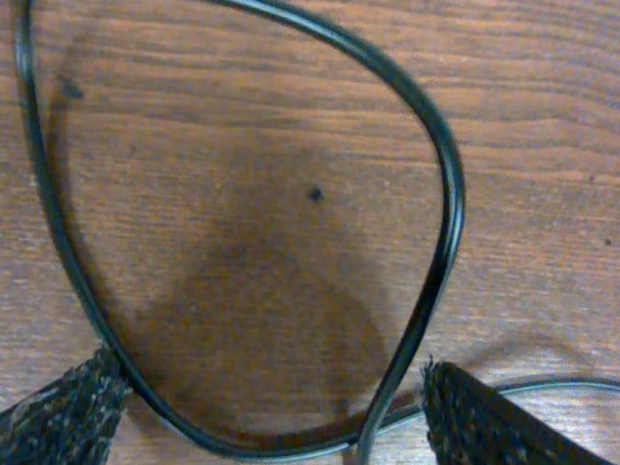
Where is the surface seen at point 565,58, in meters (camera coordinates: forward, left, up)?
(0.131, -0.077, 0.053)

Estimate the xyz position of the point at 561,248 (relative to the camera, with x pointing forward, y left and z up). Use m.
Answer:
(0.125, -0.072, -0.005)

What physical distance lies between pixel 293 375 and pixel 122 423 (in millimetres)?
44

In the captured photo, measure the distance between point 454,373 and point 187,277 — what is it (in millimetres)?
66

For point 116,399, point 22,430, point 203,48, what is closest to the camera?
point 22,430

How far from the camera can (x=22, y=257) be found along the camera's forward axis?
98mm

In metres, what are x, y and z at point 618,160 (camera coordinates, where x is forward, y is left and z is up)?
(0.131, -0.093, 0.022)

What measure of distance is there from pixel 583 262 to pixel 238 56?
0.12 meters

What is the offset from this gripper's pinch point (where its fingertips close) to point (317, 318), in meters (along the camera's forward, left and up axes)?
(0.015, -0.009, 0.011)

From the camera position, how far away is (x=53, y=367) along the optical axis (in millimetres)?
97

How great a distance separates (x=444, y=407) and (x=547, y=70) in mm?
103

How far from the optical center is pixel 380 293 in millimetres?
114

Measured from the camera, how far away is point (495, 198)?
4.83 inches

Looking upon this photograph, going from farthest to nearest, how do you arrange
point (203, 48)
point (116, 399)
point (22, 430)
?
point (203, 48), point (116, 399), point (22, 430)

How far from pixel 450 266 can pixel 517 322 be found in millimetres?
25

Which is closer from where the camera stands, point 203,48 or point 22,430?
point 22,430

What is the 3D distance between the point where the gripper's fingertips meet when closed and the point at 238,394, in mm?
16

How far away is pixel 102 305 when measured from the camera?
0.10 metres

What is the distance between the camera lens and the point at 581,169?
129mm

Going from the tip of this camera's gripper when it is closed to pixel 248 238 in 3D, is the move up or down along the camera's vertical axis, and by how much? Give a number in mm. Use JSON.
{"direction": "up", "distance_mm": 32}

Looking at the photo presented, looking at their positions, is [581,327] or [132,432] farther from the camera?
[581,327]

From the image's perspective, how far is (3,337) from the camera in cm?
9.6

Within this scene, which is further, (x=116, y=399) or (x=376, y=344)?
(x=376, y=344)

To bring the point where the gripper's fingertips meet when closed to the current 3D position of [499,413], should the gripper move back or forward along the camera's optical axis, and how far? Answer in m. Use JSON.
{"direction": "back", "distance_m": 0.022}

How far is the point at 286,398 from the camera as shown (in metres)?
0.11

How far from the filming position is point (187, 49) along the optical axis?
0.11 m
